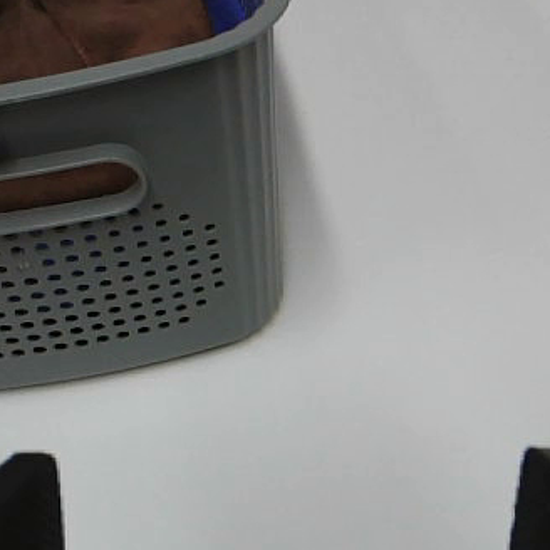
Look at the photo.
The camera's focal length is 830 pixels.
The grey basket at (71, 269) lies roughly 0.267m from the fingertips.
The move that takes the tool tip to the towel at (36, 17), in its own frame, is 0.131m left, 0.051m up and 0.380m forward.
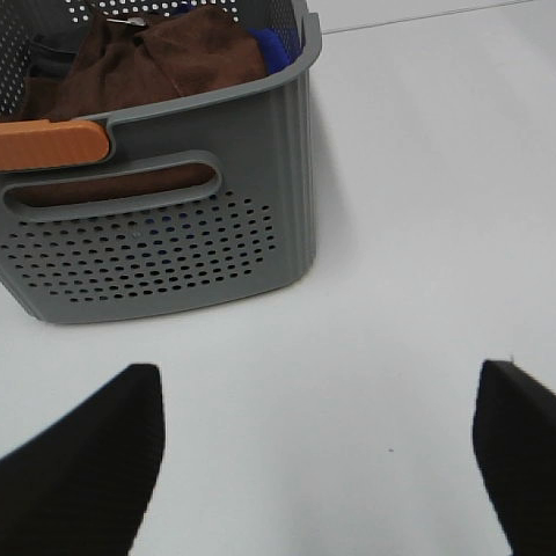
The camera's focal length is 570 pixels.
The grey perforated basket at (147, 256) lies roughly 0.282m from the fingertips.
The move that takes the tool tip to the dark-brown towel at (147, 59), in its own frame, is 0.130m left, 0.053m up and 0.384m forward.
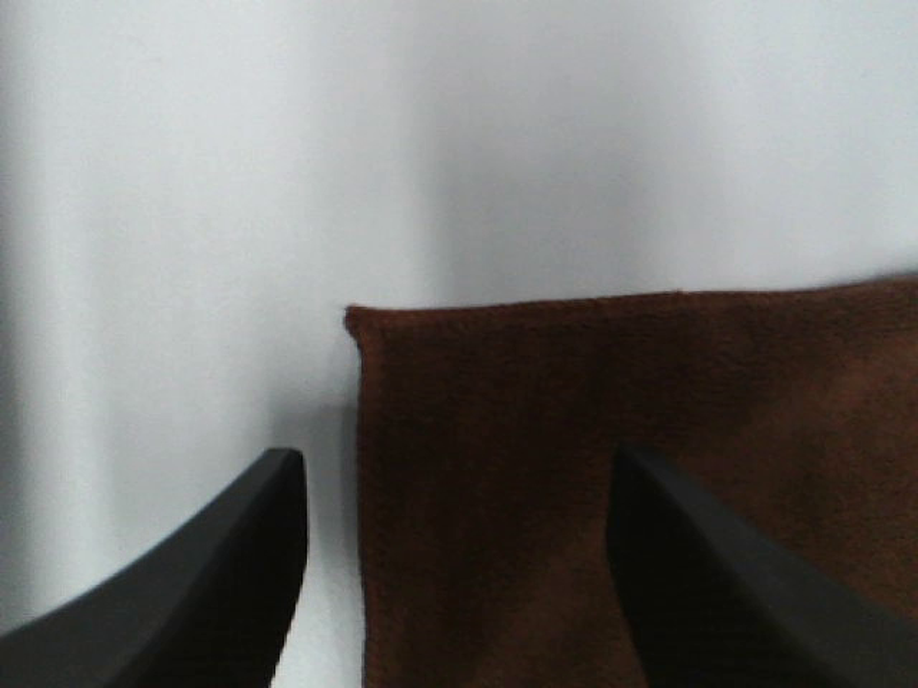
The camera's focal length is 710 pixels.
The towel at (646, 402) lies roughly 0.055m from the fingertips.
